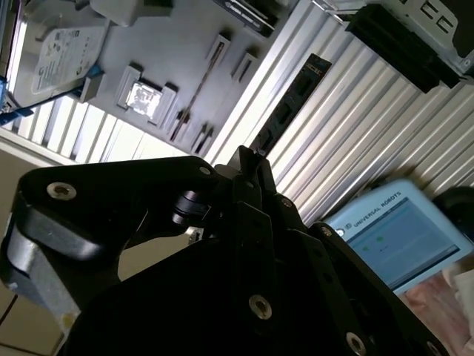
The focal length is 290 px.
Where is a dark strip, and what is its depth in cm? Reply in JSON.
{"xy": [292, 104], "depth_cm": 14.3}
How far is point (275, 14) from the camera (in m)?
0.293
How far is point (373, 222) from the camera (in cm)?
43.4
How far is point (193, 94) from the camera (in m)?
0.371
